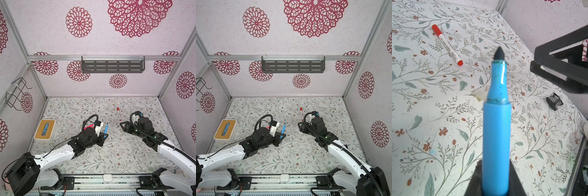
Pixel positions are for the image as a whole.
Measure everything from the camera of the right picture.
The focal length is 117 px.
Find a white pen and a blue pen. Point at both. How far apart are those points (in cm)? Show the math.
White pen: at (447, 44), depth ≈ 33.5 cm
Blue pen: at (496, 125), depth ≈ 5.8 cm
Gap in the image plane ≈ 20.8 cm
Depth gap = 33.5 − 5.8 = 27.7 cm
Straight-line distance = √(gap in the image plane² + depth gap²) = √(20.8² + 27.7²) = 34.6 cm
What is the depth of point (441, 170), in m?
0.204
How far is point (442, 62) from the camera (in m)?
0.315
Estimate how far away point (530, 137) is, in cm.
33.1
